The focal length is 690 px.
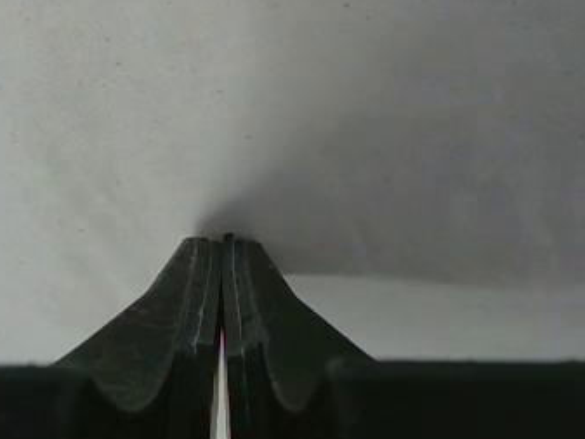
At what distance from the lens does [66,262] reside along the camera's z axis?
6.20 inches

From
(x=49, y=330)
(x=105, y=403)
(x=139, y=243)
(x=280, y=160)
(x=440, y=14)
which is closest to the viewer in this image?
(x=105, y=403)

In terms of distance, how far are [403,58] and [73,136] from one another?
0.07 metres

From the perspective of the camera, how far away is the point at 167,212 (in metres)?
0.14

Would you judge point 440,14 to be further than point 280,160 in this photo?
No

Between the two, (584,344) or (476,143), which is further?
(584,344)

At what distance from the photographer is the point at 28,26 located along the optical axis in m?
0.12

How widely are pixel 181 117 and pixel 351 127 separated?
3.2 cm

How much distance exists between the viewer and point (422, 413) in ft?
0.11

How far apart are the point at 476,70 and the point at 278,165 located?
0.04 meters

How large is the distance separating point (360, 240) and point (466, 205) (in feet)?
0.07

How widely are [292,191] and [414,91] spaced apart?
0.103 feet

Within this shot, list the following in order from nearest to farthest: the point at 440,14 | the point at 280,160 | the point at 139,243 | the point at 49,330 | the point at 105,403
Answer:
the point at 105,403, the point at 440,14, the point at 280,160, the point at 139,243, the point at 49,330

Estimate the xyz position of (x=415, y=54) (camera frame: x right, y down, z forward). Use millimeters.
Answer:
(20, -27, 111)

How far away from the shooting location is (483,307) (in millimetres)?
142

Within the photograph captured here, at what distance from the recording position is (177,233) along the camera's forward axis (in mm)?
145

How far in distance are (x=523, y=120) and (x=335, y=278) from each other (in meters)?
0.05

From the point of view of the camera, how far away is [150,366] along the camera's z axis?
7.7 centimetres

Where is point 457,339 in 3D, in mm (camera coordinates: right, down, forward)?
(34, 25, 148)

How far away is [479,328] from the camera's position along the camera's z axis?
0.14 m

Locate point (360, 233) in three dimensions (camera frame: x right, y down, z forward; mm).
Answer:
(13, 2, 136)

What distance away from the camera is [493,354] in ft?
0.49
